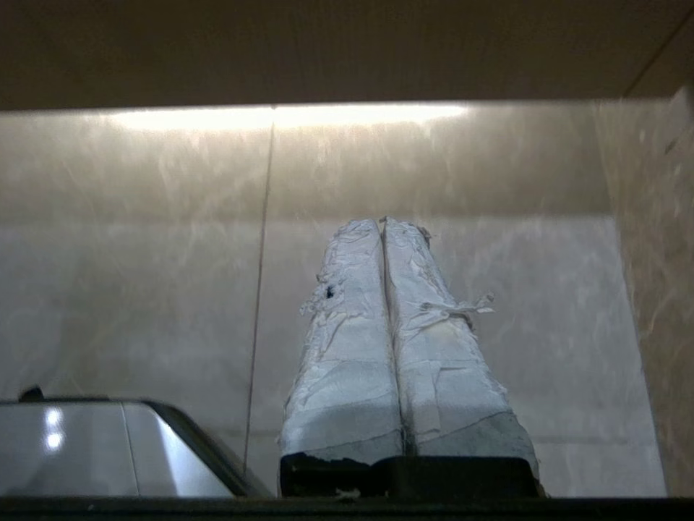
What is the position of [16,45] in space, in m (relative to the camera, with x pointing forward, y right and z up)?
(0.483, -0.351, 0.228)

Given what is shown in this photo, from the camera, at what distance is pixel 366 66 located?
51.5 cm

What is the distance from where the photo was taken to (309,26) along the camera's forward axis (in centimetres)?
46.4

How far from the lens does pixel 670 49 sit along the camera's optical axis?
1.614ft

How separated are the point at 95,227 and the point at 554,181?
744 millimetres

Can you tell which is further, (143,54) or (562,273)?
(562,273)

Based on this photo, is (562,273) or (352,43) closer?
(352,43)

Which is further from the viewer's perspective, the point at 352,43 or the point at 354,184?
the point at 354,184

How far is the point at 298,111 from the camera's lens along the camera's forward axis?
79.6 cm

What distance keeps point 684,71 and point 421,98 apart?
29.4cm

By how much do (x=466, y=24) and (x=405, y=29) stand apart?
0.061m

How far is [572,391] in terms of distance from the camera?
24.85 inches

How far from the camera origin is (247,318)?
68.4cm

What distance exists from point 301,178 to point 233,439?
409mm

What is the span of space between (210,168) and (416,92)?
381 mm

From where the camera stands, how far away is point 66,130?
0.807 m

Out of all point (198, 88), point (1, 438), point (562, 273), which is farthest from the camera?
point (562, 273)

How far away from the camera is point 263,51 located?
0.494 meters

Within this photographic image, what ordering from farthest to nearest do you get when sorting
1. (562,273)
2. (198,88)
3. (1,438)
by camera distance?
1. (562,273)
2. (198,88)
3. (1,438)

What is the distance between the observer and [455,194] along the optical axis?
737mm

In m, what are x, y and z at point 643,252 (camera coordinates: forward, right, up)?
(0.644, 0.412, 0.010)

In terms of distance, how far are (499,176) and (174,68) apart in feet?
1.648

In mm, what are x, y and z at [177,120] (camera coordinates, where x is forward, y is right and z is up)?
(809, -299, 246)
